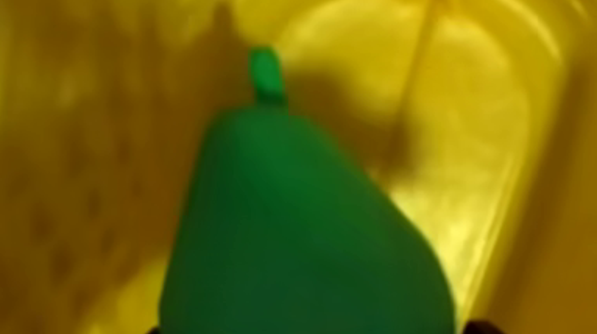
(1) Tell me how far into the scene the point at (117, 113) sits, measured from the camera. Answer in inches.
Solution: Estimated at 6.0 inches.
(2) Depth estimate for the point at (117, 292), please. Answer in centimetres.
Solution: Roughly 16.5 centimetres from the viewpoint.
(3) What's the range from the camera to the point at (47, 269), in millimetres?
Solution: Somewhere near 136 millimetres.
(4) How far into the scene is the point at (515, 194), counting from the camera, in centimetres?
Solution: Somewhere near 20.7 centimetres.
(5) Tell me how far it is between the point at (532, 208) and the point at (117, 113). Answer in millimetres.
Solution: It's about 143 millimetres.
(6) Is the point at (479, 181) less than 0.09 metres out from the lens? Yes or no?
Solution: no
